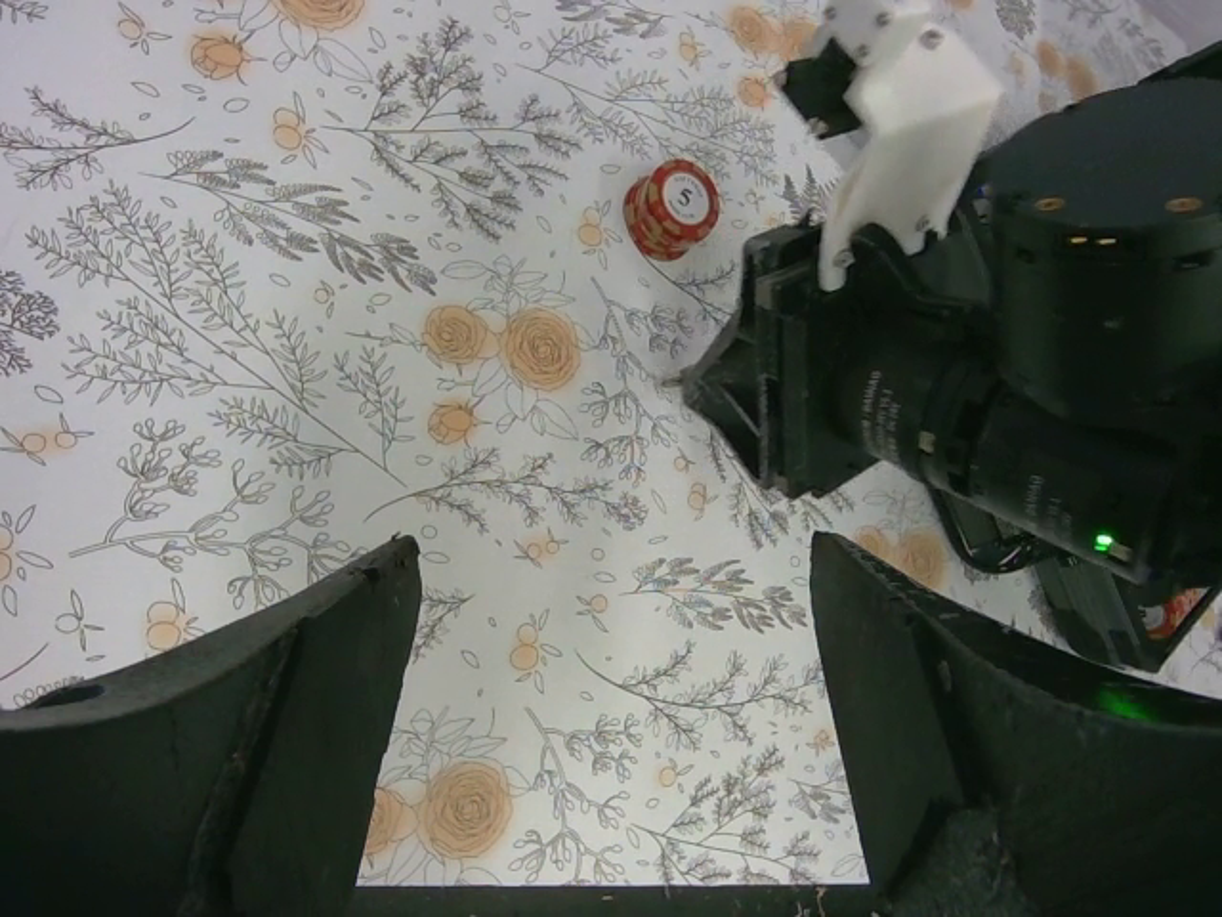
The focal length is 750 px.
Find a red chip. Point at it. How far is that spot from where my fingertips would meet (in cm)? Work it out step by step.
Where the fingertips would meet: pixel (612, 559), depth ≈ 14.9 cm
Red chip: pixel (673, 209), depth ≈ 36.3 cm
Forward = object depth - fingertip depth = 36.3 - 14.9 = 21.4 cm
Right of the fingertips ≈ 2.7 cm
Down from the fingertips ≈ -14.2 cm
Distance = sqrt(forward^2 + right^2 + down^2) = sqrt(21.4^2 + 2.7^2 + (-14.2)^2) = 25.8 cm
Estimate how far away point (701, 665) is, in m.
0.369
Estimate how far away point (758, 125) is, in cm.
42.6
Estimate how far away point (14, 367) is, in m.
0.256
